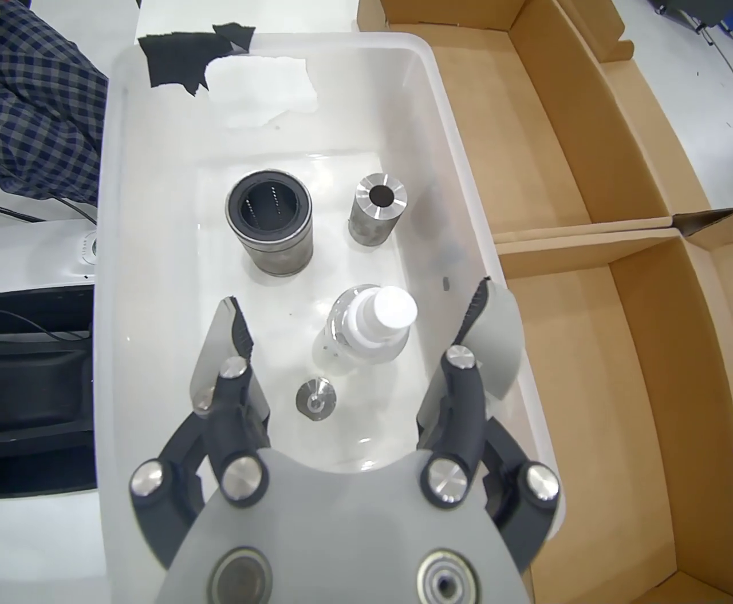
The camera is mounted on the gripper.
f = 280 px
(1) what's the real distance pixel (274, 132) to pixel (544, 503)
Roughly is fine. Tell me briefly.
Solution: approx 27 centimetres
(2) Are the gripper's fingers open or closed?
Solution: Open
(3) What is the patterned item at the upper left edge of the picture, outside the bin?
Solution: It is dark blue and grey checked fabric, which looks like clothing.
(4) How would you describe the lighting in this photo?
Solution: The scene is brightly and fairly evenly lit.
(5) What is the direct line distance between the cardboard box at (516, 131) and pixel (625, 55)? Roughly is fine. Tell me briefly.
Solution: Roughly 32 centimetres in a straight line.
